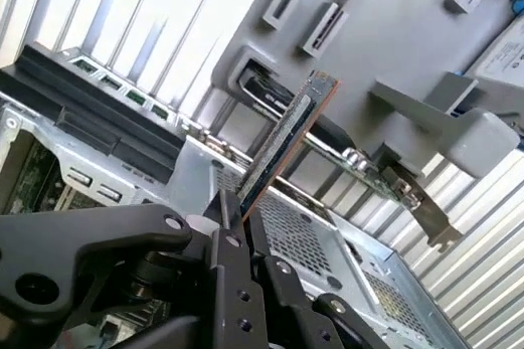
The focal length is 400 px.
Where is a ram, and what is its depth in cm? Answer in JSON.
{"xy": [283, 147], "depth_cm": 13.9}
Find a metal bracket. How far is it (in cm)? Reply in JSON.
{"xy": [434, 220], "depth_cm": 26.9}
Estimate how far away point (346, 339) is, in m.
0.106
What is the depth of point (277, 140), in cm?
14.2
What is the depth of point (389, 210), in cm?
38.6
